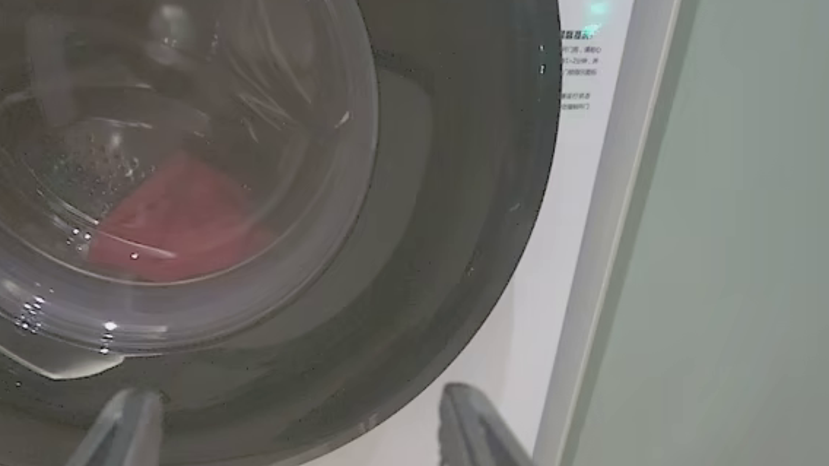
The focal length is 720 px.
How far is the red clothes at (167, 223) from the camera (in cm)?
48.0
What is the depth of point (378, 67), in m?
0.406
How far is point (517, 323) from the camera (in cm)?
51.8
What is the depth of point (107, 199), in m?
0.473
